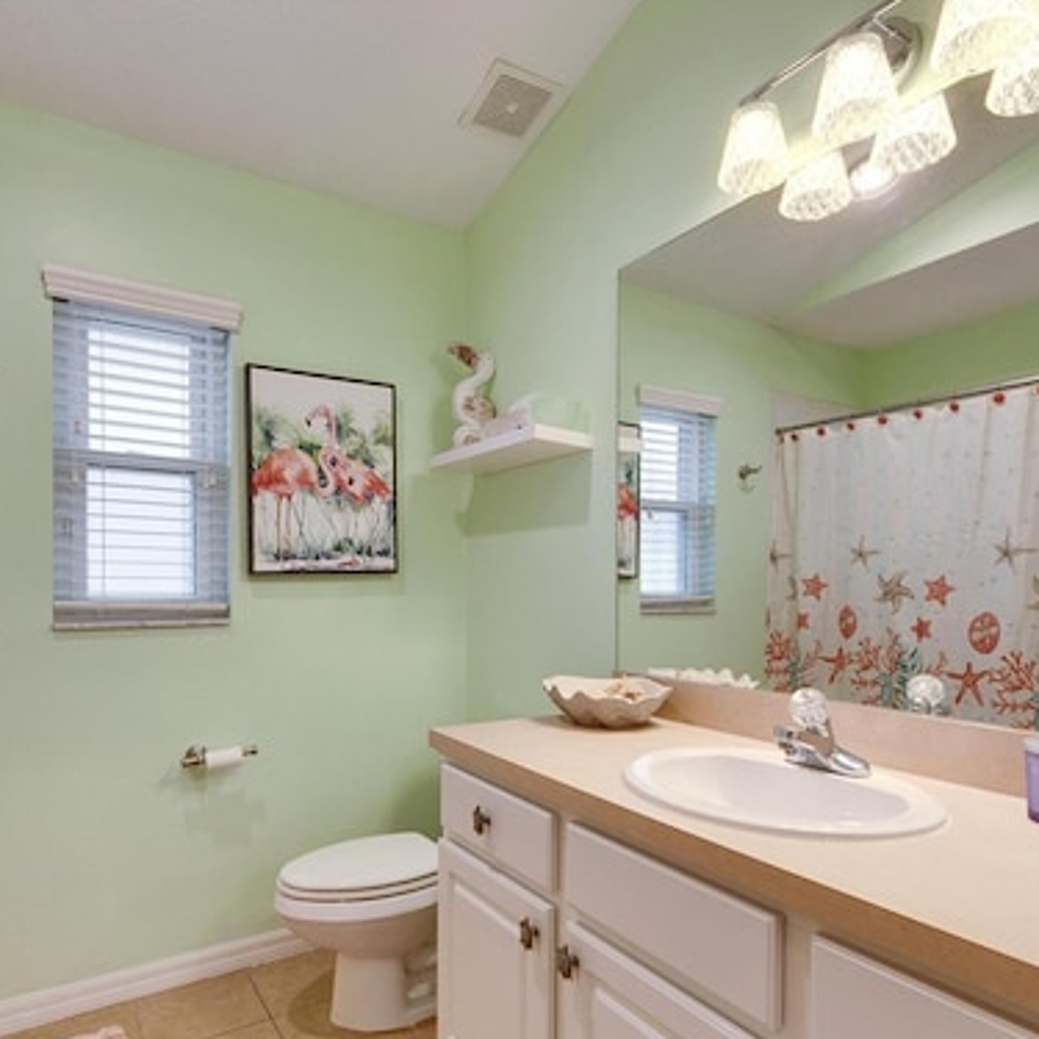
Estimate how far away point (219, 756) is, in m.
2.127
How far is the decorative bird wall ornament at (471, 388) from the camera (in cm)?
240.8
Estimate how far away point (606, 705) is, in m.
1.699
